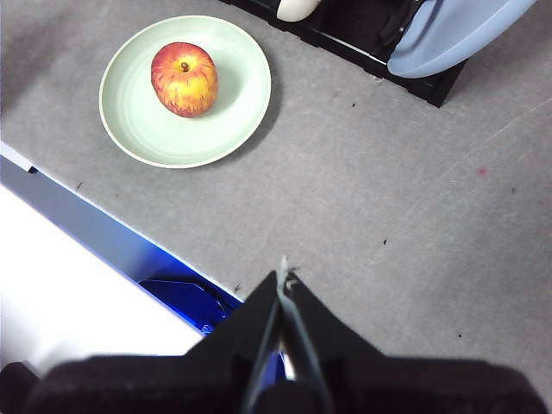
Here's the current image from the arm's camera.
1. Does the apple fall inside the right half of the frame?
no
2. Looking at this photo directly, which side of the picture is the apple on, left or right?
left
